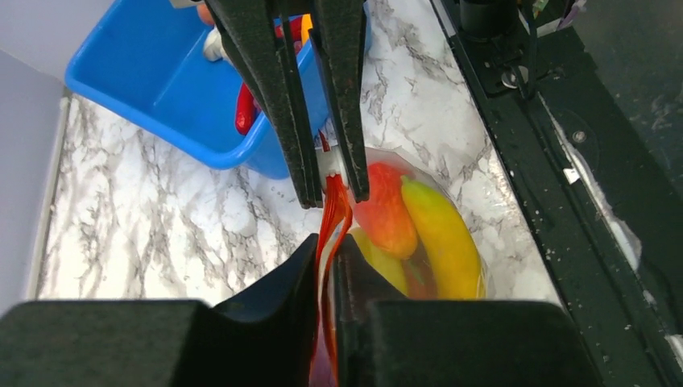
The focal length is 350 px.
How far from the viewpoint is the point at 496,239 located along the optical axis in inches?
13.83

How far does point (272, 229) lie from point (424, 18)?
0.35 m

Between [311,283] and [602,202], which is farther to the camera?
[602,202]

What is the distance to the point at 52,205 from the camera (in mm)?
615

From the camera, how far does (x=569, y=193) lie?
34.3cm

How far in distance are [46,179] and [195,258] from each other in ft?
1.38

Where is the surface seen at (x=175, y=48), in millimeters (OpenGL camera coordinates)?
(-293, 259, -601)

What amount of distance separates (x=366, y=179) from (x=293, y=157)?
0.077ft

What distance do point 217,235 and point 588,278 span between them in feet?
1.39

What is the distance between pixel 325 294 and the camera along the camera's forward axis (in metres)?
0.12

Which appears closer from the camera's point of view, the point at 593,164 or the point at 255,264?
the point at 593,164

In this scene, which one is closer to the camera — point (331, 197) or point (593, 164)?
point (331, 197)

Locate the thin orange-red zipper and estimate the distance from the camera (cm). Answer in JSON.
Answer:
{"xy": [331, 211], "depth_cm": 11.6}

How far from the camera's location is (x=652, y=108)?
0.34 m

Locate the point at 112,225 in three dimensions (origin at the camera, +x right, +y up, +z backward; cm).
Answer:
(-36.5, -4.3, -54.3)

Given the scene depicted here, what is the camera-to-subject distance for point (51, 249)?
1.881ft

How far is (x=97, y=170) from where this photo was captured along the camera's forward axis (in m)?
0.60

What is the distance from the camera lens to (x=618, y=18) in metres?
0.38
